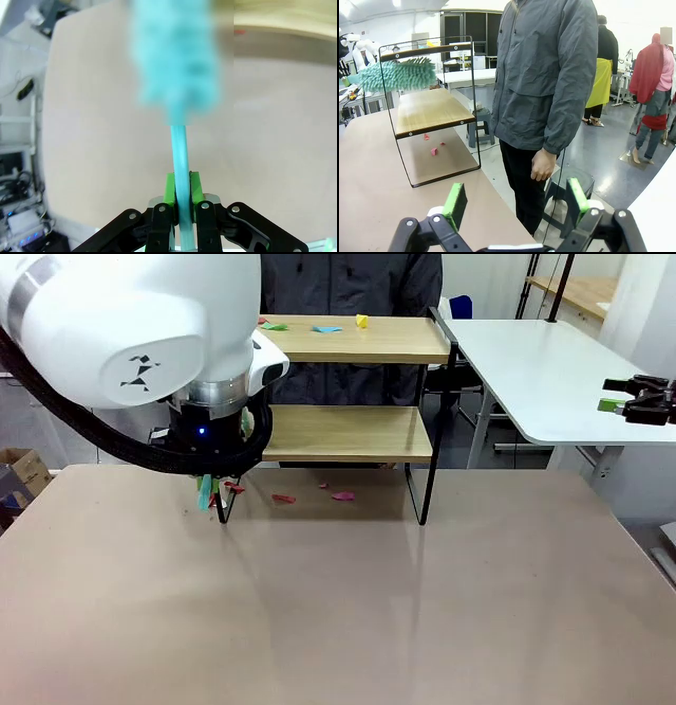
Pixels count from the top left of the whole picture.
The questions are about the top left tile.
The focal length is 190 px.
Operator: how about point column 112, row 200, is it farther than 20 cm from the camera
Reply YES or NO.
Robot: YES.
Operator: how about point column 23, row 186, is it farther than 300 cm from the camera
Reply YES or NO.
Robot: NO.
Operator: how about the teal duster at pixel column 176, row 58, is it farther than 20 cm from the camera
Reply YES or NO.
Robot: NO.
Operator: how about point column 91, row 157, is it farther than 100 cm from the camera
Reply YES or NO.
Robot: NO.
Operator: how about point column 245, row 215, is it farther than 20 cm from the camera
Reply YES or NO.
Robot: NO.
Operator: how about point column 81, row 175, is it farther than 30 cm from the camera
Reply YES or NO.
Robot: YES.
